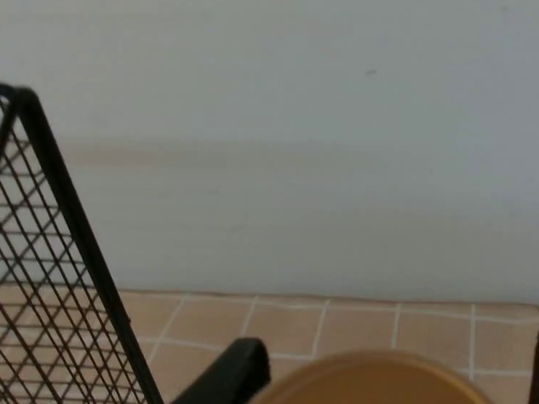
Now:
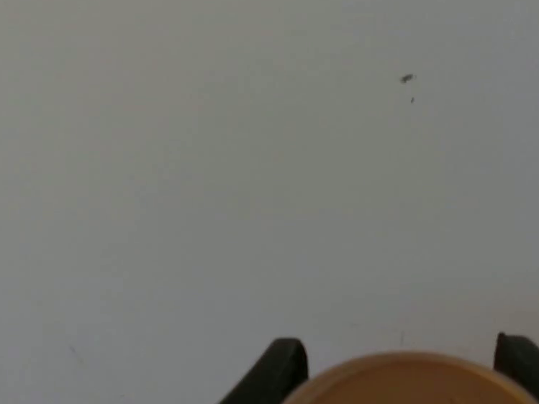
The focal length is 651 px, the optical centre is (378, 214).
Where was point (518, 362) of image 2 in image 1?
on the gripper
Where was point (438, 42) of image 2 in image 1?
out of view
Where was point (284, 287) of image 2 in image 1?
out of view
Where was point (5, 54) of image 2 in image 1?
out of view
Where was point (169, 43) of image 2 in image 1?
out of view
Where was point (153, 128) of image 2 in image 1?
out of view
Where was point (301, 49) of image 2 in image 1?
out of view
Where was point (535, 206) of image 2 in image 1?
out of view
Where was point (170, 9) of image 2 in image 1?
out of view
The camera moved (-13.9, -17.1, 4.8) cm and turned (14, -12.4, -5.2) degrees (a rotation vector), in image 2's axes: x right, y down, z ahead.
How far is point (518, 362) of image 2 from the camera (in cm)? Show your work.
Same point in image 1: it moves with the camera, so can't triangulate
Depth by eye ≈ 10.1 cm
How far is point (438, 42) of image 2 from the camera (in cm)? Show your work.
Same point in image 1: out of view, so can't triangulate
Depth by eye ≈ 22.2 cm
